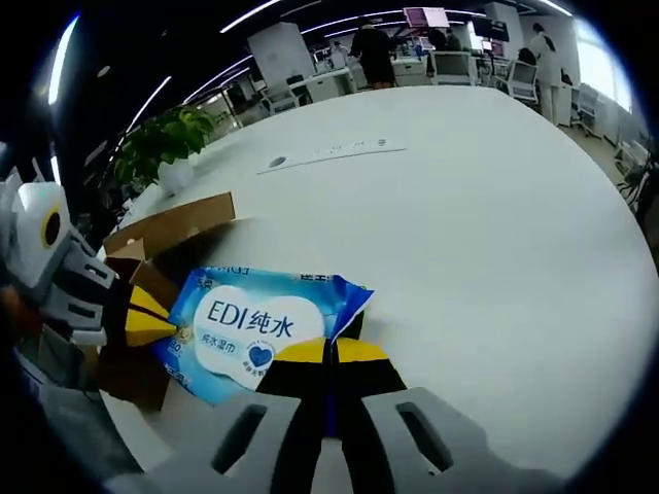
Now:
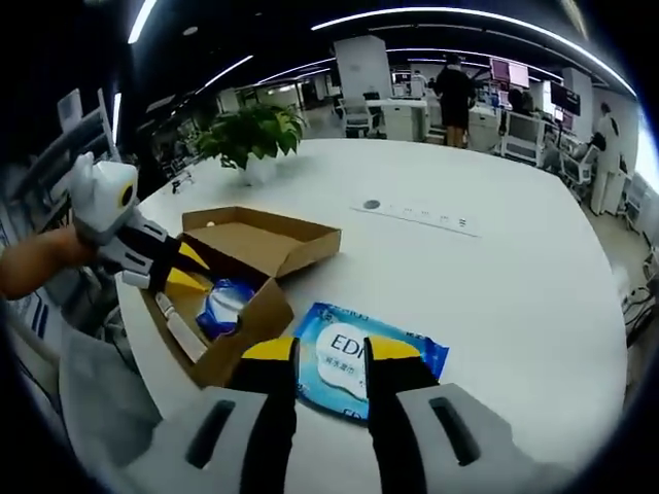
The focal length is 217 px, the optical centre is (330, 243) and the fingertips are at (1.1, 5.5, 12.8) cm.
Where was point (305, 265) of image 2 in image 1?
[188, 238]
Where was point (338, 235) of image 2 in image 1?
[228, 199]
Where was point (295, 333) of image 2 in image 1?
[173, 312]
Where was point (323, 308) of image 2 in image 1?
[201, 273]
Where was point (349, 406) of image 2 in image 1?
[235, 397]
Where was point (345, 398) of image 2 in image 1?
[229, 388]
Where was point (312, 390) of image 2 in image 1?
[194, 381]
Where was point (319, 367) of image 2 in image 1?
[197, 350]
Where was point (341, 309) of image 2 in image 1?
[217, 267]
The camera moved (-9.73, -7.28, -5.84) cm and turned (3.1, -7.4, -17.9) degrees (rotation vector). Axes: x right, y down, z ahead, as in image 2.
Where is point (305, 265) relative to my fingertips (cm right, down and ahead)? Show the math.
Match in image 1: (188, 238)
Lens distortion: too large to triangulate
Depth ≈ 28.9 cm
Right of the camera = (x - centre x) * depth / focal length = (305 - 330) * 28.9 / 217 = -3.3 cm
Down from the camera = (y - centre y) * depth / focal length = (265 - 243) * 28.9 / 217 = 2.9 cm
Offset = (right, down, depth) - fingertips = (-3.3, 2.9, 28.9) - (1.1, 5.5, 12.8) = (-4.4, -2.6, 16.1) cm
If I closed now, would that point be between the fingertips? no
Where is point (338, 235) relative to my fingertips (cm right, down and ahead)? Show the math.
Match in image 1: (228, 199)
Lens distortion: too large to triangulate
Depth ≈ 35.4 cm
Right of the camera = (x - centre x) * depth / focal length = (338 - 330) * 35.4 / 217 = 1.3 cm
Down from the camera = (y - centre y) * depth / focal length = (235 - 243) * 35.4 / 217 = -1.3 cm
Offset = (right, down, depth) - fingertips = (1.3, -1.3, 35.4) - (1.1, 5.5, 12.8) = (0.2, -6.8, 22.6) cm
If I closed now, would that point be between the fingertips? no
